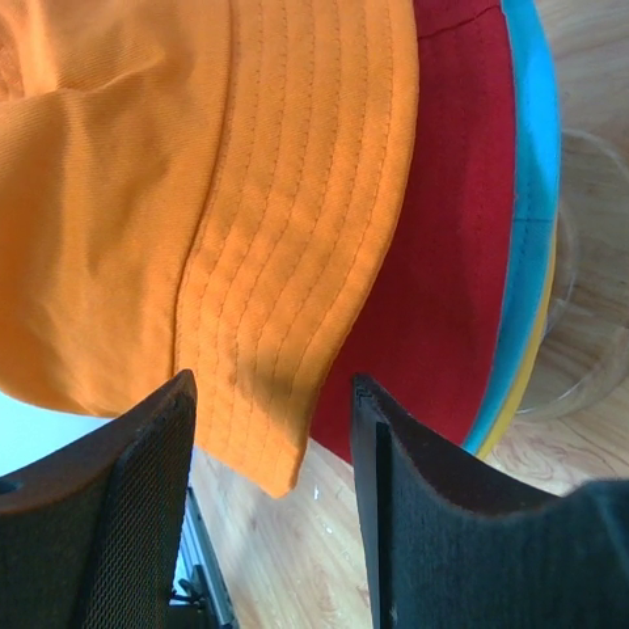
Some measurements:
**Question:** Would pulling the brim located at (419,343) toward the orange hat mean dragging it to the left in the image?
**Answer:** yes

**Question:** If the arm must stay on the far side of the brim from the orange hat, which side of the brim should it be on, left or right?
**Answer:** right

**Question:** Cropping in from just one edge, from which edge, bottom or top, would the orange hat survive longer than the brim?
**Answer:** bottom

